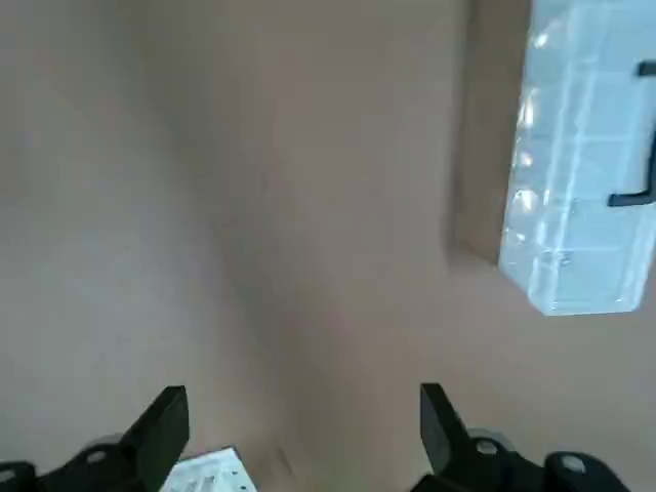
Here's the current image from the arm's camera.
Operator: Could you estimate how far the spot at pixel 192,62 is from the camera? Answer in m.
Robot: 0.427
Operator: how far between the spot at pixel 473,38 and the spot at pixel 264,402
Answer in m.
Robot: 0.536
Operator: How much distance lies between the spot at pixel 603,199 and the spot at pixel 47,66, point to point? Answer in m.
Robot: 0.605
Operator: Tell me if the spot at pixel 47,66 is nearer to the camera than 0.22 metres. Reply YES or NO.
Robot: NO
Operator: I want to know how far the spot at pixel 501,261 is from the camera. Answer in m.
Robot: 0.509
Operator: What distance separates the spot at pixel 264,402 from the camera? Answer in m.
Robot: 0.574
